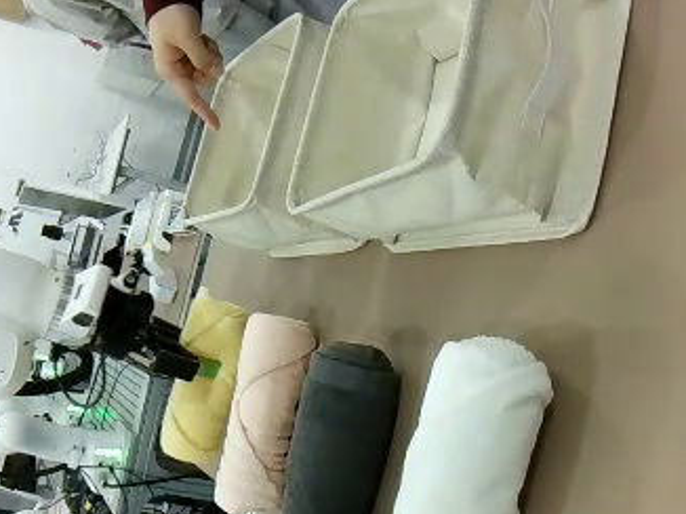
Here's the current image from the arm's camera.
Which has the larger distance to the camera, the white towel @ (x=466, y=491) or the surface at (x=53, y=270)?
The surface at (x=53, y=270).
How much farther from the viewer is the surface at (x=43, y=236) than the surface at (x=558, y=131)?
4149 mm.
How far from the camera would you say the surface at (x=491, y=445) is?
457 mm.
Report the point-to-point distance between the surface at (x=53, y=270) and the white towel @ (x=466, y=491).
642 mm.
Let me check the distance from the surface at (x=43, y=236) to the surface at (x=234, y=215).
4266 mm.
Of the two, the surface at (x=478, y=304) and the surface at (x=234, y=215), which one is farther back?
The surface at (x=234, y=215).
